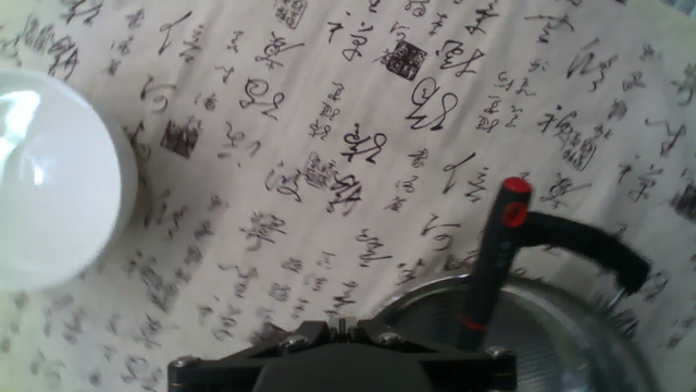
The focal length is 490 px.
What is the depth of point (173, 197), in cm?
49.6
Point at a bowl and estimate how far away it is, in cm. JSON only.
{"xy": [69, 172], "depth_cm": 47.6}
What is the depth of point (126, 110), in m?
0.49
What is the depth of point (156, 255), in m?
0.50
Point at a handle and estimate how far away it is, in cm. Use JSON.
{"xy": [506, 218], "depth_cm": 33.1}
